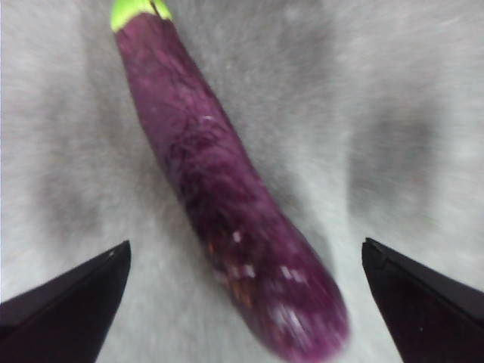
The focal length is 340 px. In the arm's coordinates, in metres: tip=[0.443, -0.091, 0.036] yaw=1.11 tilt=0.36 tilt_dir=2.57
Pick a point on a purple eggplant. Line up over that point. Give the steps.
Purple eggplant: at (226, 188)
Going straight down, the gripper lands at: (247, 251)
Offset right in the image ~ -0.008 m
Offset up in the image ~ 0.024 m
Image right, in the arm's axes = (cos(yaw), sin(yaw)) = (cos(1.11), sin(1.11)) = (0.445, 0.896)
Image up, in the arm's axes = (-sin(yaw), cos(yaw)) = (-0.896, 0.445)
Move = offset right * image right + offset up * image up = -0.008 * (0.445, 0.896) + 0.024 * (-0.896, 0.445) = (-0.025, 0.004) m
New position = tip + move = (0.443, -0.091) + (-0.025, 0.004) = (0.418, -0.087) m
Length of the move = sqrt((-0.025)**2 + 0.004**2) = 0.025 m
Lined up before the move (within 0.02 m)? 0.025 >= 0.02, so no
